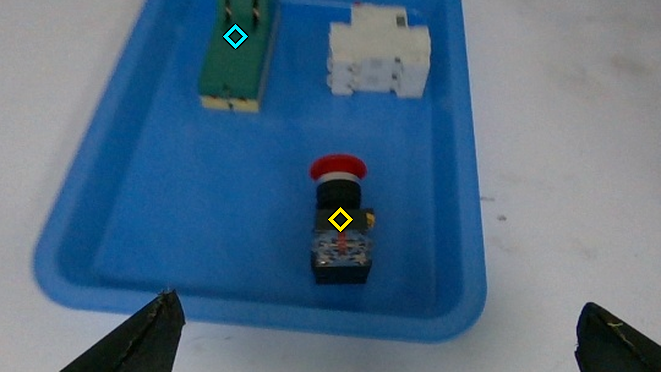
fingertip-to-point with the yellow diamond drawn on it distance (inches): 7.7
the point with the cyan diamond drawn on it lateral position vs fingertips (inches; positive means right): -3.2
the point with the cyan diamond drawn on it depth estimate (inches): 15.3
